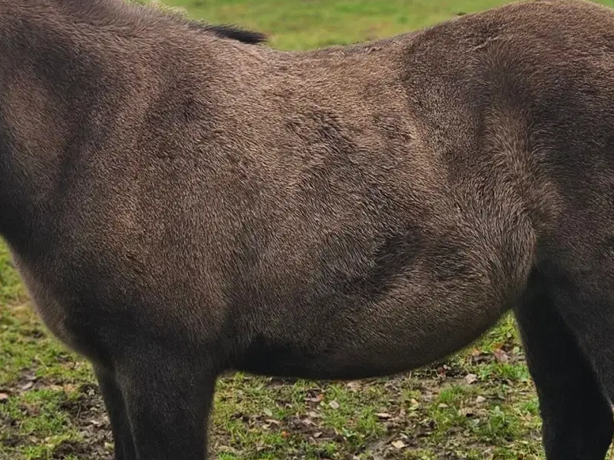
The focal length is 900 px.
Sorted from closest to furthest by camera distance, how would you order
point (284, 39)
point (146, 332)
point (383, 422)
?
point (146, 332)
point (383, 422)
point (284, 39)

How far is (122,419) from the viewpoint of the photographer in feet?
11.8

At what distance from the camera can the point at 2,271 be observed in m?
6.88

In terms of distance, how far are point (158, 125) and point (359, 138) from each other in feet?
2.43

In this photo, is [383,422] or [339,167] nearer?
[339,167]

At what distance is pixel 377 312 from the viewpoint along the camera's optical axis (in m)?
3.29

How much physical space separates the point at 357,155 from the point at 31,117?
1182 millimetres

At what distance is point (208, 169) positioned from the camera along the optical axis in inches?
126

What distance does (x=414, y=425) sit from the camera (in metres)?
5.09

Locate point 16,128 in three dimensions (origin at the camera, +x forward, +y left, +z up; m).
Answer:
(3.12, 1.03, 0.36)

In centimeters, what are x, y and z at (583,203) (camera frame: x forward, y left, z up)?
(337, -101, 10)

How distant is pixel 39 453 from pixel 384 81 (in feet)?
9.17

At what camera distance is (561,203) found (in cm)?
338

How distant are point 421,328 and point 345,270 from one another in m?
0.37

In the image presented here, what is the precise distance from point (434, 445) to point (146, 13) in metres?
2.75

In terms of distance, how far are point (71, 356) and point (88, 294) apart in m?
3.00

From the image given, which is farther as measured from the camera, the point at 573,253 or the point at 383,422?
the point at 383,422

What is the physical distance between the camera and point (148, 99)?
327cm

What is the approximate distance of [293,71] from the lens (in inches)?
138

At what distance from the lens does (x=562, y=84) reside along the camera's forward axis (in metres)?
3.40

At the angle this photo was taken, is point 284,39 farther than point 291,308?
Yes

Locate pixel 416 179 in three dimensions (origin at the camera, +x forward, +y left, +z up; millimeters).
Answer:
(3308, -396, 183)

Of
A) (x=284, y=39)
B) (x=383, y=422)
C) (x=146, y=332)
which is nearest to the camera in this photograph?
(x=146, y=332)
